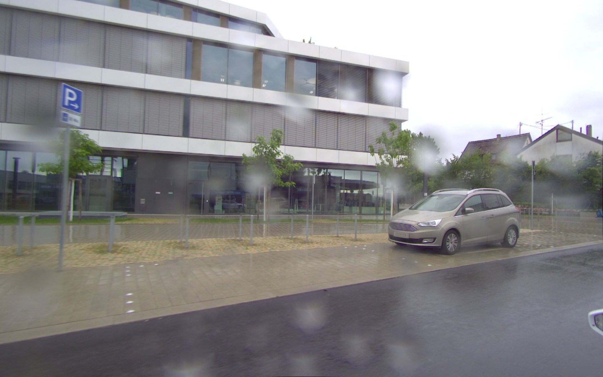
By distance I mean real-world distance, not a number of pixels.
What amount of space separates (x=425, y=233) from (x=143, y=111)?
21731 mm

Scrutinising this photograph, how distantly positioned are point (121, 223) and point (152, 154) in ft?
40.4

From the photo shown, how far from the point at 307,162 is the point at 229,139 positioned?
264 inches

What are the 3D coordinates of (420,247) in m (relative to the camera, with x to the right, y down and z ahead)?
(3.10, 1.44, 8.24)

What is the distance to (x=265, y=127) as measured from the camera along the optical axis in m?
24.9

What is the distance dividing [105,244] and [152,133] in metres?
16.5

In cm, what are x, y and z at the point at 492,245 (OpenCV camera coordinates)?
(552, 153, 902)

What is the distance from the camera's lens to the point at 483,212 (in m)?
8.57

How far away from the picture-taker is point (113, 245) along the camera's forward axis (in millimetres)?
7739

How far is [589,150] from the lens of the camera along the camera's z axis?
100 feet

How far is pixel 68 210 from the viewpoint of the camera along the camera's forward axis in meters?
14.9

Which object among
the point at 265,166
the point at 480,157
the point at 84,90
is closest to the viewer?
the point at 84,90

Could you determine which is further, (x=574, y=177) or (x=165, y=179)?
(x=574, y=177)

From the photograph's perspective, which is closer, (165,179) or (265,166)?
(265,166)

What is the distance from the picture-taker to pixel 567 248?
898cm

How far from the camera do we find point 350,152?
87.5ft

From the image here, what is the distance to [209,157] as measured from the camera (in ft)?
79.6

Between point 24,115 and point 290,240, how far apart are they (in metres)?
22.0

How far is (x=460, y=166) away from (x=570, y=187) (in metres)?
12.7

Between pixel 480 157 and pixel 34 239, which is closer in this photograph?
pixel 34 239

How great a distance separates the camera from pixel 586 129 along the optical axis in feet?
125

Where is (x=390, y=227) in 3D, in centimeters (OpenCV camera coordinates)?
(233, 95, 836)

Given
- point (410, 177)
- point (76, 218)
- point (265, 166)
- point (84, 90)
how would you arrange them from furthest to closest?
point (410, 177), point (265, 166), point (76, 218), point (84, 90)
